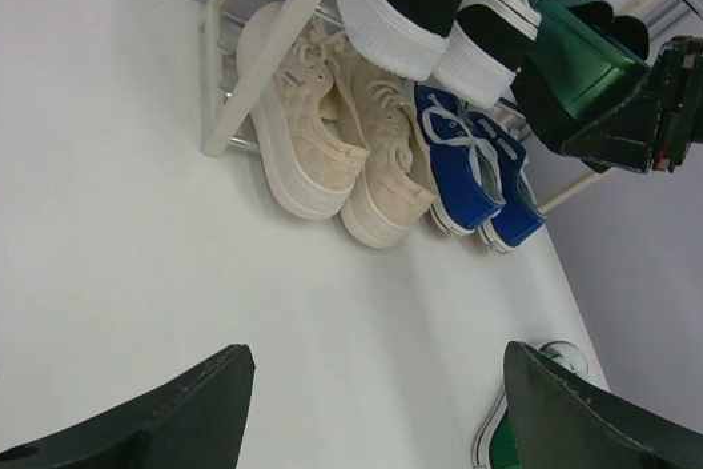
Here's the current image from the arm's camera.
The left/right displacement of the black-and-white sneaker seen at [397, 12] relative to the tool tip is 1.3 centimetres right.
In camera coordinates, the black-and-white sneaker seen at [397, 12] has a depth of 35.4 centimetres.
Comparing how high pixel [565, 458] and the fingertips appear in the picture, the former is lower.
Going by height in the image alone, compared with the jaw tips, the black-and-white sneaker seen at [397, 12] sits higher.
